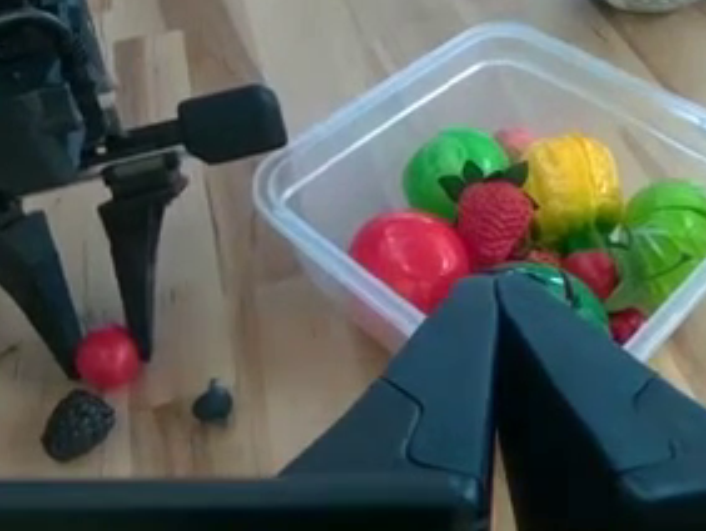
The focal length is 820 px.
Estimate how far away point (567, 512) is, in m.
0.071
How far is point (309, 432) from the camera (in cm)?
32.4
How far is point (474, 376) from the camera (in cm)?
7.5
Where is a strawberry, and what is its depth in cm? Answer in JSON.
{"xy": [494, 204], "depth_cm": 35.0}
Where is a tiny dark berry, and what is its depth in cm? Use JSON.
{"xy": [83, 417], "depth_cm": 31.6}
